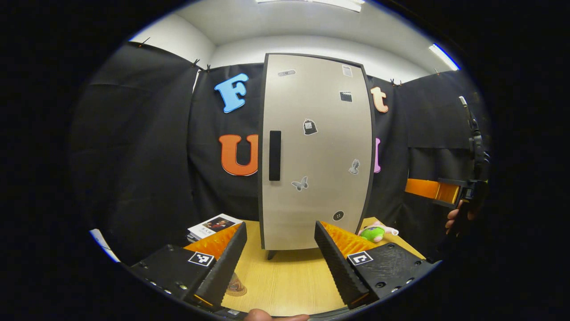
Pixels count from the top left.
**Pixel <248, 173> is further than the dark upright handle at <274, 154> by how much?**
445 mm

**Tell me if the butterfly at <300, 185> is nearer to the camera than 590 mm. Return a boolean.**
true

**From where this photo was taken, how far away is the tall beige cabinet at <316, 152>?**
381 mm

